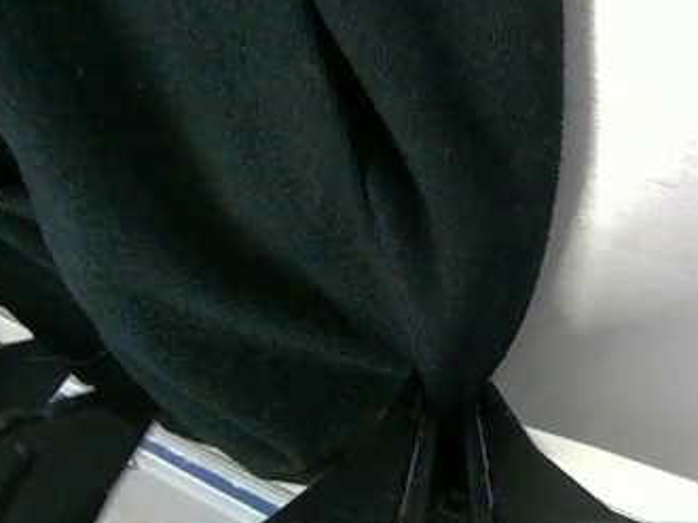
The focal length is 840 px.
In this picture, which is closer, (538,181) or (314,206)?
(538,181)

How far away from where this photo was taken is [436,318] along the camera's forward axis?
0.125 m

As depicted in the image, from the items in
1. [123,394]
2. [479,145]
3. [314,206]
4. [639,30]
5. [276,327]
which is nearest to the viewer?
[639,30]

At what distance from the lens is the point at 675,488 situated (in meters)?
0.143

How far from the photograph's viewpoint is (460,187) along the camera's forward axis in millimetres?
110

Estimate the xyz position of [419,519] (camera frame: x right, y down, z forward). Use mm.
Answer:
(8, 30, 97)

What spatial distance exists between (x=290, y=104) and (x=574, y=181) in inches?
1.66

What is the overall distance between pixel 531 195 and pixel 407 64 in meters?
0.024

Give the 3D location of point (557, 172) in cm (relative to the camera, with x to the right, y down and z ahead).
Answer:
(2.7, -1.1, 10.5)

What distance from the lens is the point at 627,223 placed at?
10.4 cm

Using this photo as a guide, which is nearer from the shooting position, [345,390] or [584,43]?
[584,43]

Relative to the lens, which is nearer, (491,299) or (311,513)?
(311,513)

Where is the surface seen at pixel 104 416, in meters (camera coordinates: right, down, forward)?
(-0.064, 0.041, 0.228)

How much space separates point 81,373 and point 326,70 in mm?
143

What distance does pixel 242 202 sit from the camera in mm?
144

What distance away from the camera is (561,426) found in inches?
5.92

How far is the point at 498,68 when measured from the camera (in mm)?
98

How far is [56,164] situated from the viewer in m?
0.151

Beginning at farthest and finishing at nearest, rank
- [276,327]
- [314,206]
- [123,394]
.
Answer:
[123,394]
[276,327]
[314,206]

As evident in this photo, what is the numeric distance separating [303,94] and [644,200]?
4.9 centimetres

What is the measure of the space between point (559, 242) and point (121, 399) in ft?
0.494

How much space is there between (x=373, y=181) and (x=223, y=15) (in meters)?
0.031

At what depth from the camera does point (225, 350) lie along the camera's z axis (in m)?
0.168
